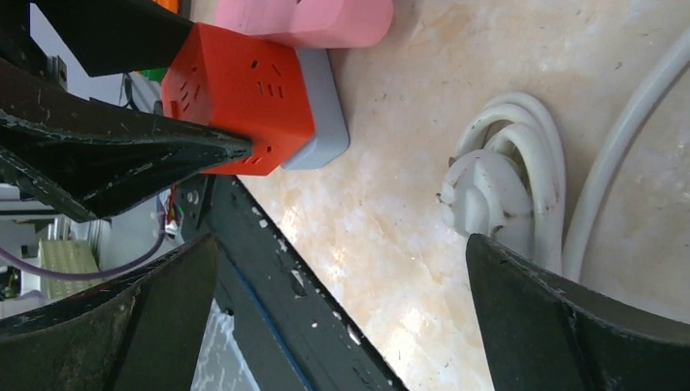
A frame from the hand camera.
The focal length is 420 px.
Is the surface at (554, 229) nearer the camera than the surface at (570, 299), or is it the reverse? the surface at (570, 299)
Is the surface at (49, 307) nearer the camera than the surface at (505, 237), or is it the reverse? the surface at (49, 307)
Is the surface at (647, 213) nearer the camera than the surface at (287, 275), or is it the reverse? the surface at (647, 213)
From where this photo was taken, how far away is the surface at (308, 225) in inches? about 11.7 inches
